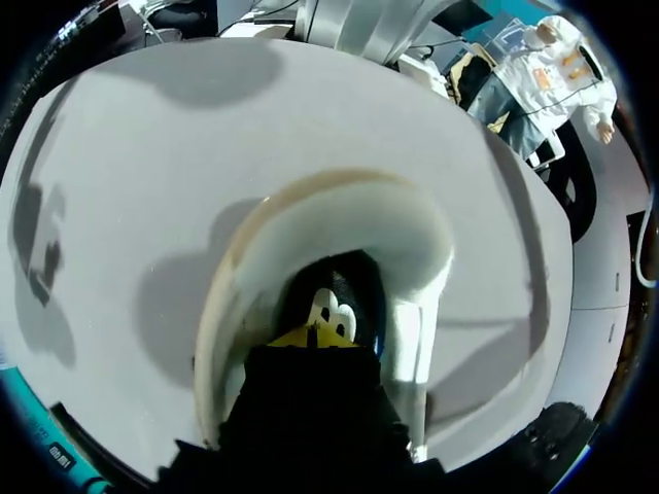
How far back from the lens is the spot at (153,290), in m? The depth is 0.118 m.
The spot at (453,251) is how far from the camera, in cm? 17.5 cm.
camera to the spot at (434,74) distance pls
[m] Estimated at 0.560 m.
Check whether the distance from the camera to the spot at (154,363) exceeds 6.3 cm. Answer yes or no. Yes
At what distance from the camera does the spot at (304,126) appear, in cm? Approximately 16.0 cm.
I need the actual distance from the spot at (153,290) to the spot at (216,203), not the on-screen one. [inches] My estimate is 3.1 in.
